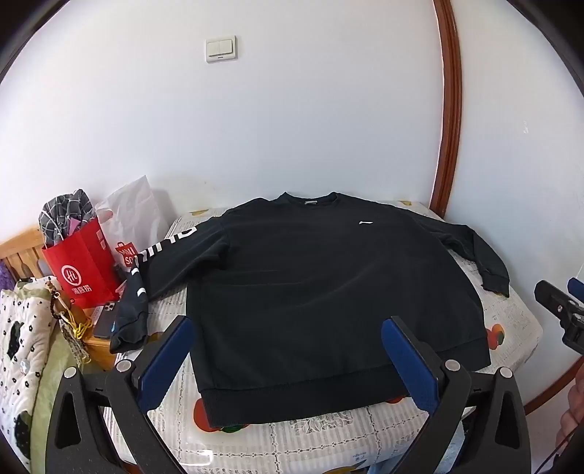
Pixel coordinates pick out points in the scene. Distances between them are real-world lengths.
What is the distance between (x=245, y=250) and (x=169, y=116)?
51.8cm

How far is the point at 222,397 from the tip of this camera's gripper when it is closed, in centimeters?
20.4

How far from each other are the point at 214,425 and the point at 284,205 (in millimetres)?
630

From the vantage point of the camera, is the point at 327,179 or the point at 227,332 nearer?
the point at 227,332

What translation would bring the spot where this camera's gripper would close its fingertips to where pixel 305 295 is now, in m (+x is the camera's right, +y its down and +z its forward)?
(0.035, 0.046, 0.270)

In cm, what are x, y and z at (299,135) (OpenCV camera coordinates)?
(4.3, -37.3, 66.0)

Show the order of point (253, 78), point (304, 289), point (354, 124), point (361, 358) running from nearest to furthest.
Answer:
point (361, 358) → point (304, 289) → point (253, 78) → point (354, 124)

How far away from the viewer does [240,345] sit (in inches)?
12.19

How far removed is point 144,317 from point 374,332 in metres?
0.40

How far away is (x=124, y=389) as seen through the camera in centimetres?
5.0

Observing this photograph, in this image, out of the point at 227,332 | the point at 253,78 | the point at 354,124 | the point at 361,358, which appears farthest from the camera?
the point at 354,124

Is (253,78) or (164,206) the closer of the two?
(253,78)

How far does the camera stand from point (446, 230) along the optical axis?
0.59 meters

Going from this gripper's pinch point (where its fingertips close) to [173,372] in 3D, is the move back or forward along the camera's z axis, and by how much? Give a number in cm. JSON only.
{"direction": "back", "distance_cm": 4.9}

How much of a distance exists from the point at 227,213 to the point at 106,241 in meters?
0.48

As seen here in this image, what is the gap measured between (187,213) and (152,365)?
766mm

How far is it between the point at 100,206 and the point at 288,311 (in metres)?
0.64

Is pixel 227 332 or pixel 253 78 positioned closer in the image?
pixel 227 332

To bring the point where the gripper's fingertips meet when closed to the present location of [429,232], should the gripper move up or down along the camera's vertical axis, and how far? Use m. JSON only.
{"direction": "up", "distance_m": 0.084}

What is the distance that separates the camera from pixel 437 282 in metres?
0.39

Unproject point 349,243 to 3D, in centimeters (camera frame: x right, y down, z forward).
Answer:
(15.9, -1.9, 54.6)

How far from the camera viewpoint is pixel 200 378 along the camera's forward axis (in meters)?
0.26

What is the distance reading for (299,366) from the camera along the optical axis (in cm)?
28.2

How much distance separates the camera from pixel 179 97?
529 millimetres

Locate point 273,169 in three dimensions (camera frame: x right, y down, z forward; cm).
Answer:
(-4.2, -26.9, 71.4)

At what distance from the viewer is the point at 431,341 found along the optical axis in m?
0.29

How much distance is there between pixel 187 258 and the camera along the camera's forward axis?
48.7cm
